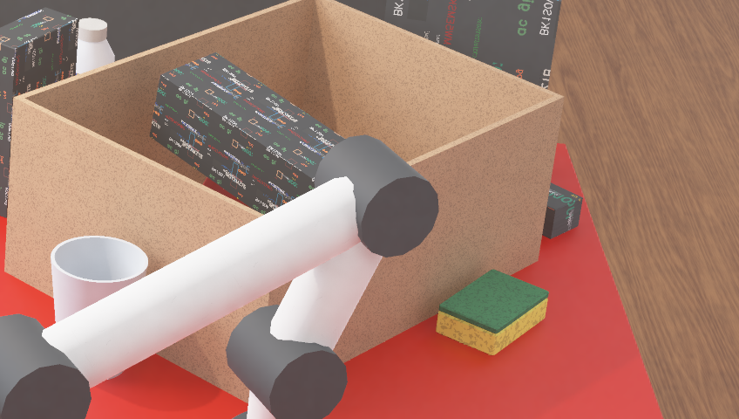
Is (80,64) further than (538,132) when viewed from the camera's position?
Yes

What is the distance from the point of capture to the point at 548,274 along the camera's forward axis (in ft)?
7.586

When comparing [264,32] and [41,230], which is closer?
[41,230]

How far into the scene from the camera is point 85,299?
6.592 feet

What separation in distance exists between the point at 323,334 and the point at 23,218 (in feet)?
1.287

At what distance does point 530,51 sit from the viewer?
2408 millimetres

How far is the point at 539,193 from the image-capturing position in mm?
2289

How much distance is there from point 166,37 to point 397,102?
0.522 meters

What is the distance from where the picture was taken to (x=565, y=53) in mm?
5054

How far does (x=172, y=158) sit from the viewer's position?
7.623ft

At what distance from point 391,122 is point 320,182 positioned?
1.667 ft

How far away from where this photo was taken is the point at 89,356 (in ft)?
5.729

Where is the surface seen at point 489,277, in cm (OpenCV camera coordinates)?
(10.8, 6.1, 223.3)

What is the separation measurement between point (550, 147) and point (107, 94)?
40.6cm

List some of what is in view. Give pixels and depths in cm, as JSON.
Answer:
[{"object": "box", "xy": [239, 133], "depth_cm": 214.0}]

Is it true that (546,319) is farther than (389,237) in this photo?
Yes

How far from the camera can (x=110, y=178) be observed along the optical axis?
207.7 cm

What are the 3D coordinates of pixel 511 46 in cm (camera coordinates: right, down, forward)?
(13.8, -15.8, 240.7)
